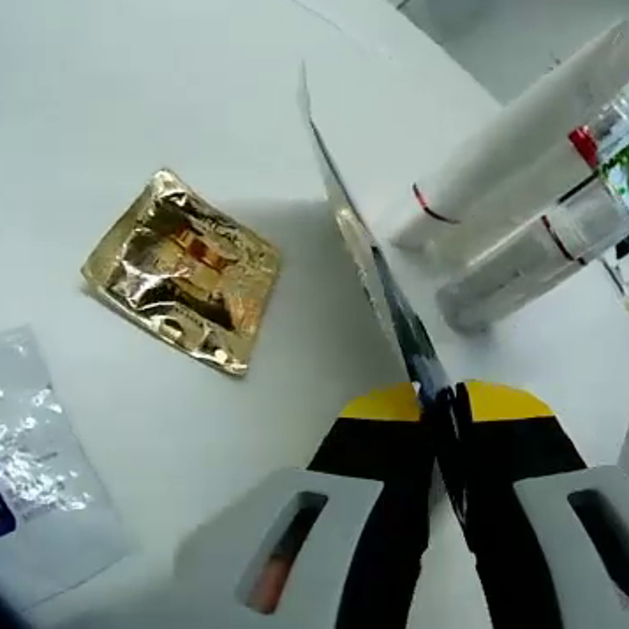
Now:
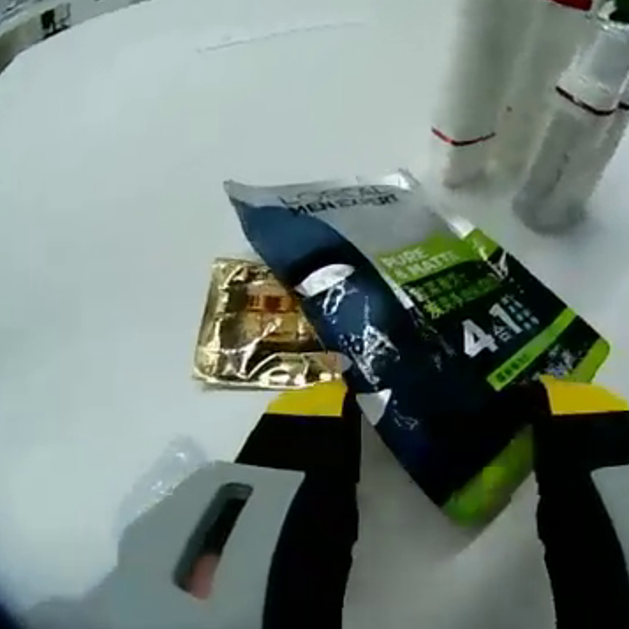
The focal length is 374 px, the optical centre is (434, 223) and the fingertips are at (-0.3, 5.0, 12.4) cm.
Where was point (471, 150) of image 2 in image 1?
[433, 225]
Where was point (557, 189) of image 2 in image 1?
[492, 297]
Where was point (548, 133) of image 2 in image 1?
[508, 248]
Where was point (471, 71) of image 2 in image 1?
[482, 161]
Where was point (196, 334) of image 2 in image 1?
[107, 228]
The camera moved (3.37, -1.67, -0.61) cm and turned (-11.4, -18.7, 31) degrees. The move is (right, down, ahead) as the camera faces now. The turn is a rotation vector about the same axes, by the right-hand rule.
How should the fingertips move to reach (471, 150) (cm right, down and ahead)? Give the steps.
Match in image 1: (433, 225)
Lens distortion: small
Without the rotation = (433, 225) rotated by (11.4, 18.7, -31) degrees = (535, 117)
Parallax in x = 535 - 471 = 64 px
Pixels from centre = 535 - 434 = 101 px
Depth = (focal length * move right - pixels from centre * move ahead) / parallax = (374 * 3.37 - 101 * (-0.61)) / 64 = (1260.38 - (-61.61)) / 64 = 1321.99 / 64 = 20.7 cm
Right of the camera = (x - centre x) * depth / focal length = (471 - 434) * 20.7 / 374 = 2.0 cm
Down from the camera = (y - centre y) * depth / focal length = (150 - 223) * 20.7 / 374 = -4.0 cm
Offset = (right, down, depth) - fingertips = (2.0, -4.0, 20.7) - (-0.3, 5.0, 12.4) = (2.3, -9.0, 8.3) cm
Between the fingers? no
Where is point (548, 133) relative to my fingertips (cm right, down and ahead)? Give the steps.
Match in image 1: (508, 248)
Lens distortion: small
Without the rotation = (508, 248) rotated by (11.4, 18.7, -31) degrees = (627, 90)
Parallax in x = 627 - 548 = 79 px
Pixels from centre = 627 - 434 = 193 px
Depth = (focal length * move right - pixels from centre * move ahead) / parallax = (374 * 3.37 - 193 * (-0.61)) / 79 = (1260.38 - (-117.73)) / 79 = 1378.11 / 79 = 17.4 cm
Right of the camera ~ 5.6 cm
Down from the camera ~ -4.5 cm
Offset = (right, down, depth) - fingertips = (5.6, -4.5, 17.4) - (-0.3, 5.0, 12.4) = (5.9, -9.5, 5.0) cm
Between the fingers? no
